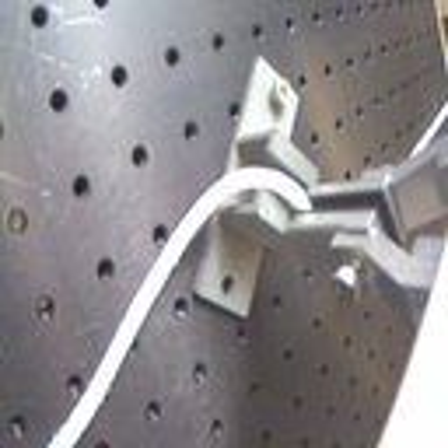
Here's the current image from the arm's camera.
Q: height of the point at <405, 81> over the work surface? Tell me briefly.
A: Relative to the work surface, the height of the point at <405, 81> is 0.0 centimeters.
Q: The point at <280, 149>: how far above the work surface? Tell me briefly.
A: The point at <280, 149> is 2.8 centimeters above the work surface.
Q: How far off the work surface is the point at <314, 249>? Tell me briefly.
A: The point at <314, 249> is 4.6 centimeters above the work surface.
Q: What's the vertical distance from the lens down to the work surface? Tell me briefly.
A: The lens's height over the work surface is 13.0 centimeters.
